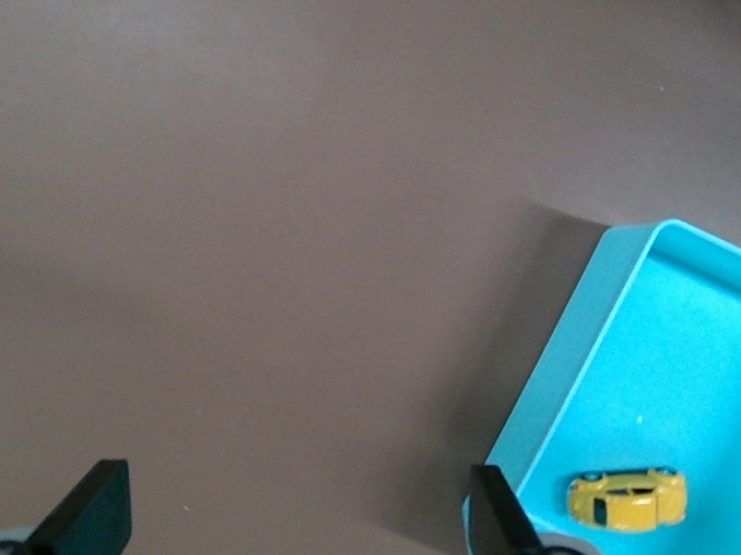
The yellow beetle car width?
2.0 in

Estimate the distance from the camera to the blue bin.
20.7 in

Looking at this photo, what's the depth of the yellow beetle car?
19.9 in

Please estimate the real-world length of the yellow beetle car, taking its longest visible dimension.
4.0 in

